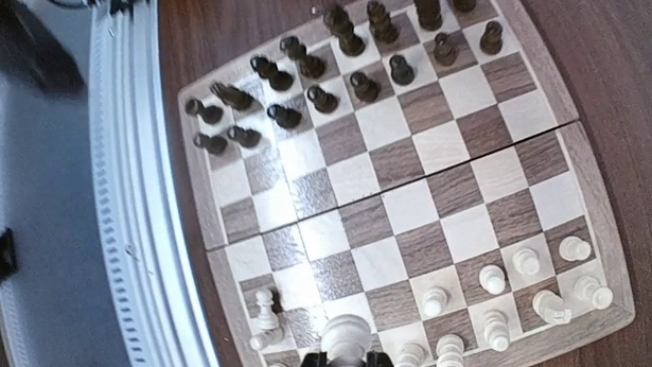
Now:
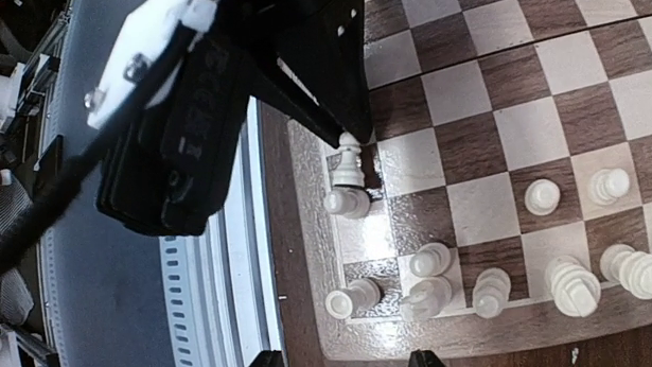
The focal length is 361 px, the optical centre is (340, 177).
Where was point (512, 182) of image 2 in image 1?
[368, 299]
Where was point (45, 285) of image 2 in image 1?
[16, 365]
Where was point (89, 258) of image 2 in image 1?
[59, 343]
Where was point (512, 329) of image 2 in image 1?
out of view
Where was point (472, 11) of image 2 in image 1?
[333, 166]
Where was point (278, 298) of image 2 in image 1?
out of view
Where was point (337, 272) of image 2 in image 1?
[260, 359]
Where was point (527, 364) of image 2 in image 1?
out of view
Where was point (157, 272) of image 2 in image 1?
[124, 356]
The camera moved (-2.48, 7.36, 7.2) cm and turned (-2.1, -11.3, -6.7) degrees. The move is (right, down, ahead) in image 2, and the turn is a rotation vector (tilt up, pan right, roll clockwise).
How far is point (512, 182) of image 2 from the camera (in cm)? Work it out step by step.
In image 1: (368, 299)
Lens distortion: too large to triangulate
Estimated depth: about 15.2 cm
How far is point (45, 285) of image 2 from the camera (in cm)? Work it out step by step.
In image 1: (16, 365)
Lens distortion: too large to triangulate
Estimated depth: about 45.8 cm
